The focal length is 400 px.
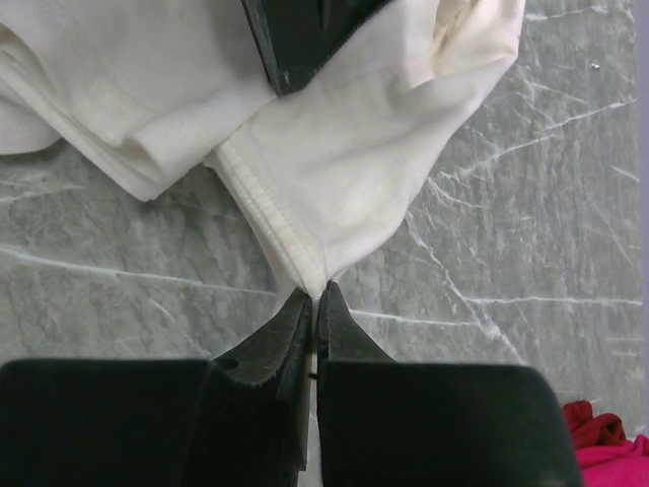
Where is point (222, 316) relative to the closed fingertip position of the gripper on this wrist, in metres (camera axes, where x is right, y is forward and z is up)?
(-0.058, 0.079, -0.024)

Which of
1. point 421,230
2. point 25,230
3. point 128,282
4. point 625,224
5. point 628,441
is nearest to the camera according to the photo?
point 25,230

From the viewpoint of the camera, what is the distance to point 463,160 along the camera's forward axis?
319 mm

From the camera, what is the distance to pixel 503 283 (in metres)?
0.350

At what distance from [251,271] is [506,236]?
0.758 ft

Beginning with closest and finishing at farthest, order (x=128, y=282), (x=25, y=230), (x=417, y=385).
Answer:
1. (x=417, y=385)
2. (x=25, y=230)
3. (x=128, y=282)

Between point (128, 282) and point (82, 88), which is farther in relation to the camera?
point (128, 282)

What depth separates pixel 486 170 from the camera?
332 mm

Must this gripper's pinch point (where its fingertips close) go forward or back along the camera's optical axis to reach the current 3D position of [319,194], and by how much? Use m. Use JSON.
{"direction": "forward", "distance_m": 0.027}

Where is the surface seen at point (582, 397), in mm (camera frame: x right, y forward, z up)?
(269, 424, -167)

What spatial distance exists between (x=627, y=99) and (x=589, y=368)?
301 millimetres

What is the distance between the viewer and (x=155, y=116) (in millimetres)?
162

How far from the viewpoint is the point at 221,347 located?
0.229 meters

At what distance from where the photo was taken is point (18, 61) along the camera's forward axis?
0.146 metres

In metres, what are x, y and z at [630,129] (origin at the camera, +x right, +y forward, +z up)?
(0.338, 0.447, 0.127)

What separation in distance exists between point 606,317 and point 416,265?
0.290 m

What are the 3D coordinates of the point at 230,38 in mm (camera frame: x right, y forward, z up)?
(-44, 172, 88)

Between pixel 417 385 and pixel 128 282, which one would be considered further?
pixel 128 282

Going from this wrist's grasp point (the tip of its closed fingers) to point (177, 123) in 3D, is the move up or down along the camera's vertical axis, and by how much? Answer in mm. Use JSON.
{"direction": "up", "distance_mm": 66}

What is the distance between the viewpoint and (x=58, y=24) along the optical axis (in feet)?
0.474

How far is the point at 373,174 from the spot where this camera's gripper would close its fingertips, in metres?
0.070

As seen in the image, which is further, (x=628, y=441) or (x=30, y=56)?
(x=628, y=441)

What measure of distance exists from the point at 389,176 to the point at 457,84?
0.069 meters

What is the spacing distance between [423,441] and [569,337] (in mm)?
451

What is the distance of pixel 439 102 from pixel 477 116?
0.134 metres

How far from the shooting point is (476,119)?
324 millimetres

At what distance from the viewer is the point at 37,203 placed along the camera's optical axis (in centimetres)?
18.3
